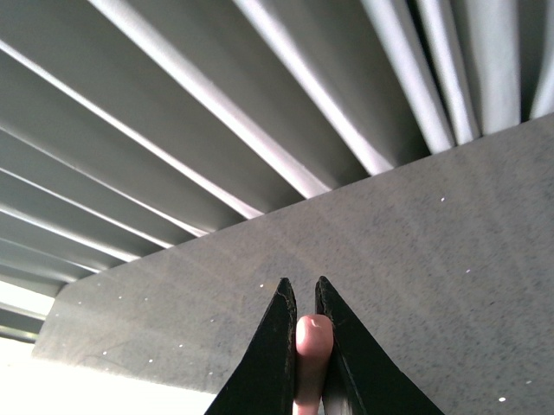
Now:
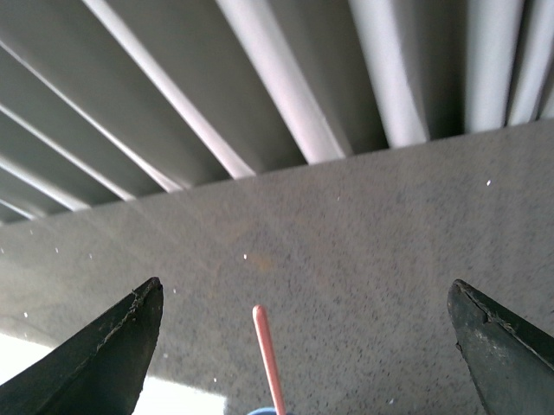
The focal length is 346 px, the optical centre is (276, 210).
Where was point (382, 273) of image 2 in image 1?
[364, 287]
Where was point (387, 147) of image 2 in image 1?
[365, 176]
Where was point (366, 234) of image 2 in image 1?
[351, 256]
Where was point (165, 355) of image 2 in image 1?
[210, 373]
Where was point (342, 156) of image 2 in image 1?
[329, 190]
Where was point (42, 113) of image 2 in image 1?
[94, 197]
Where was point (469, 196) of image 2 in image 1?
[428, 213]
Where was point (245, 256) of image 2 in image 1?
[261, 285]
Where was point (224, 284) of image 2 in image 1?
[248, 310]
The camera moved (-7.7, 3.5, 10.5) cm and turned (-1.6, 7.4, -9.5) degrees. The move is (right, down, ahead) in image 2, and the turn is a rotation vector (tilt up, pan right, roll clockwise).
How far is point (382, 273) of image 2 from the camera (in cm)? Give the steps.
Same point in image 1: (364, 287)
Lens distortion: small
With the camera's turn undone = (364, 287) rotated by (1.6, -7.4, 9.5) degrees = (305, 285)
Shift in x = 305 − 382 = -77 px
Pixels from centre = 305 − 276 = 29 px
Depth = (focal length × move right − pixels from centre × move ahead) / shift = (346 × (-7.7) − 29 × 10.5) / (-77) = (-2664.2 − 304.5) / (-77) = -2968.7 / (-77) = 38.6 cm
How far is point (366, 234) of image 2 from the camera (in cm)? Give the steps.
Same point in image 1: (351, 256)
Lens distortion: small
With the camera's turn undone = (351, 256) rotated by (1.6, -7.4, 9.5) degrees = (298, 253)
Shift in x = 298 − 366 = -68 px
Pixels from centre = 298 − 276 = 22 px
Depth = (focal length × move right − pixels from centre × move ahead) / shift = (346 × (-7.7) − 22 × 10.5) / (-68) = (-2664.2 − 231) / (-68) = -2895.2 / (-68) = 42.6 cm
